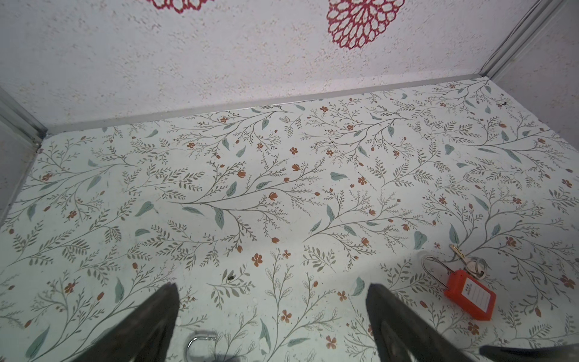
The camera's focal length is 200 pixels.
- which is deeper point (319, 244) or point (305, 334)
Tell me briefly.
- Point (319, 244) sits farther back.
